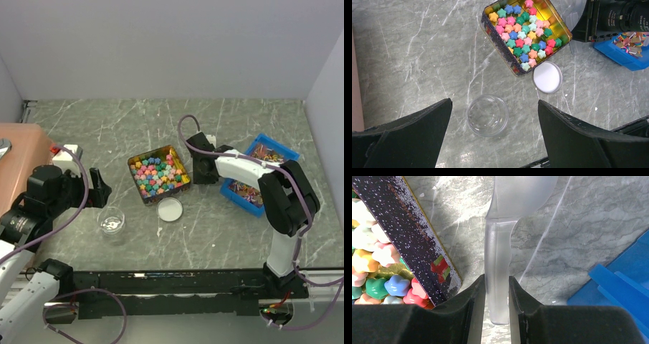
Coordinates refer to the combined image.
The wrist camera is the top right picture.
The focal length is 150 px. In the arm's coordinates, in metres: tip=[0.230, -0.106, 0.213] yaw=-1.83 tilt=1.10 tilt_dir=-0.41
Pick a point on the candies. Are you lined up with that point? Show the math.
Candies: pixel (523, 34)
Where the gripper would land if lowered vertically: (472, 108)
Offset right in the picture ≈ 0.117 m
Offset up in the picture ≈ 0.185 m
Picture right, in the arm's axes = (cos(yaw), sin(yaw)) = (cos(-1.83), sin(-1.83)) = (-0.256, -0.967)
Picture up, in the arm's axes = (-sin(yaw), cos(yaw)) = (0.967, -0.256)
Move = offset right × picture right + offset up × picture up = 0.117 × (-0.256, -0.967) + 0.185 × (0.967, -0.256) = (0.149, -0.160) m
Target = tip + move = (0.230, -0.106) + (0.149, -0.160) = (0.379, -0.266) m
Length of the move = √(0.149² + (-0.160)²) = 0.219 m
Lined up (within 0.02 m)? 0.219 ≥ 0.02, so no
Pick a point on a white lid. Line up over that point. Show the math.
White lid: pixel (546, 76)
Where the gripper would land if lowered vertically: (472, 108)
Offset right in the picture ≈ 0.190 m
Offset up in the picture ≈ 0.086 m
Picture right, in the arm's axes = (cos(yaw), sin(yaw)) = (cos(-1.83), sin(-1.83)) = (-0.256, -0.967)
Picture up, in the arm's axes = (-sin(yaw), cos(yaw)) = (0.967, -0.256)
Move = offset right × picture right + offset up × picture up = 0.190 × (-0.256, -0.967) + 0.086 × (0.967, -0.256) = (0.035, -0.206) m
Target = tip + move = (0.230, -0.106) + (0.035, -0.206) = (0.265, -0.312) m
Length of the move = √(0.035² + (-0.206)²) = 0.209 m
Lined up already (within 0.02 m)? 0.209 ≥ 0.02, so no
